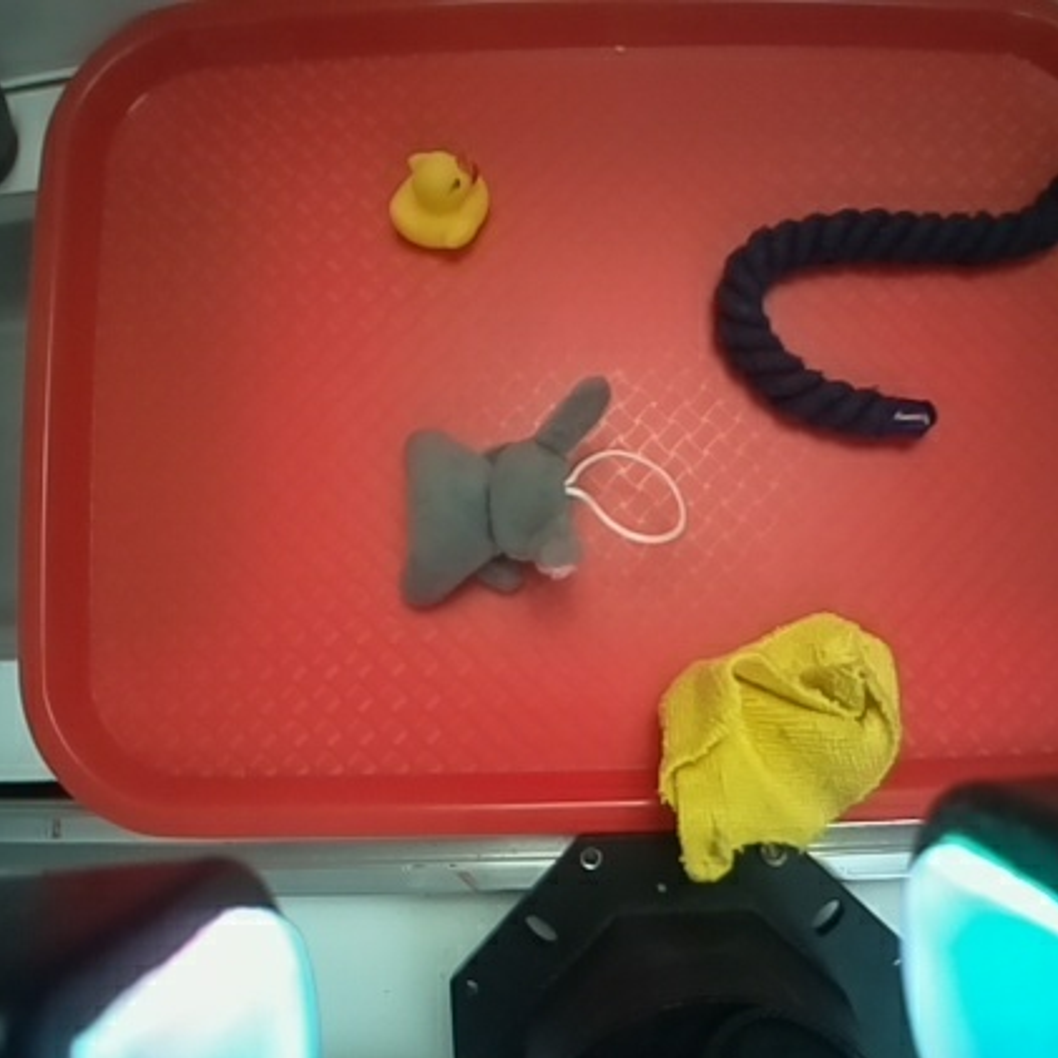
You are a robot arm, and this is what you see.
The distance from the camera to the yellow duck comes out to 11 inches.
